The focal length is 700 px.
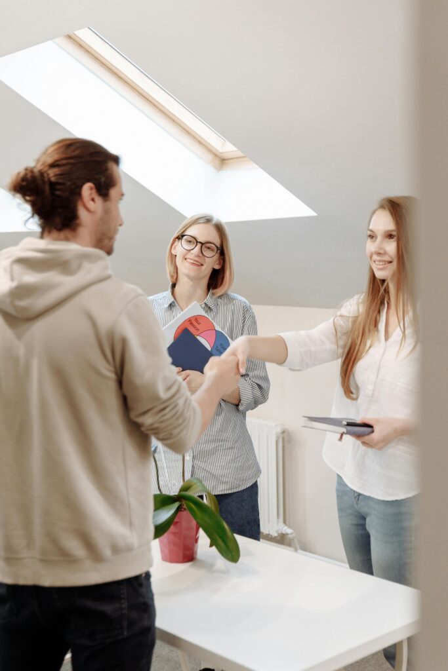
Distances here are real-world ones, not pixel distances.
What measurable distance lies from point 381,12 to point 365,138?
0.50 metres

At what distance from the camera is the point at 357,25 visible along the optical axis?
1823 mm

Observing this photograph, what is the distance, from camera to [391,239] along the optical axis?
1842 millimetres

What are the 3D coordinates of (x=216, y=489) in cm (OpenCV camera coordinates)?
(-2, 46, 209)

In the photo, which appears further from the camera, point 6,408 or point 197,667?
point 197,667

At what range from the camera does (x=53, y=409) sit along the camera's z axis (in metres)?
1.04

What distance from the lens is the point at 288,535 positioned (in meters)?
3.85

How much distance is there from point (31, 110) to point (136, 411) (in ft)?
6.44

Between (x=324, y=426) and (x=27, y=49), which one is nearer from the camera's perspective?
(x=324, y=426)

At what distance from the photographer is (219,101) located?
2.35 m

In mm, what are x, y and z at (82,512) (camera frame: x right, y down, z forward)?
(-216, 270, 1061)

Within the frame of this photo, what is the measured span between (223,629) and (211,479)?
76 centimetres

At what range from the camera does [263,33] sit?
1.97 meters

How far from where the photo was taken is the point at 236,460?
6.97ft

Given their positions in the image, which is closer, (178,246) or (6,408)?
(6,408)

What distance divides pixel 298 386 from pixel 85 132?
1.75 meters

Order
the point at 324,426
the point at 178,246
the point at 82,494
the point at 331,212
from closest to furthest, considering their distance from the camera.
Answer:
1. the point at 82,494
2. the point at 324,426
3. the point at 178,246
4. the point at 331,212

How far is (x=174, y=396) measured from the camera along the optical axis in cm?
113

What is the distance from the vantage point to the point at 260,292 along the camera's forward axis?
12.3ft

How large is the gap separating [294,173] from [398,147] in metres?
0.45

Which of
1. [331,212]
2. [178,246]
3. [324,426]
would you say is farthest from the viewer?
[331,212]

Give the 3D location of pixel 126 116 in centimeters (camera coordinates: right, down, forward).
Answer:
(-42, -95, 303)

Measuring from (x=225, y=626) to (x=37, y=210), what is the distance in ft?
2.82
